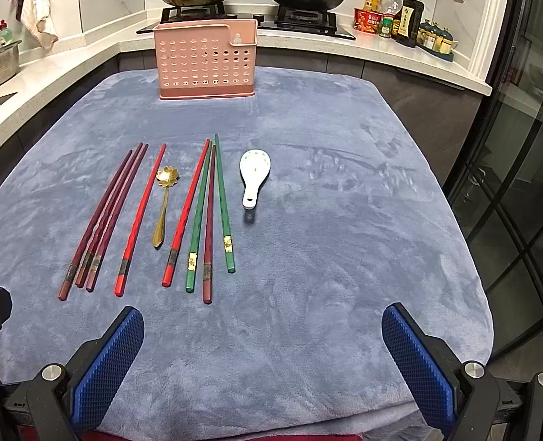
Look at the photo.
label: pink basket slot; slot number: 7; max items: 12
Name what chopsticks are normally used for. Picking up and eating food
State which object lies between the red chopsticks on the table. A gold-colored spoon lies between the red chopsticks.
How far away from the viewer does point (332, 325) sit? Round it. 24cm
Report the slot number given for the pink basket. 7
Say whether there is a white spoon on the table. Yes, there is.
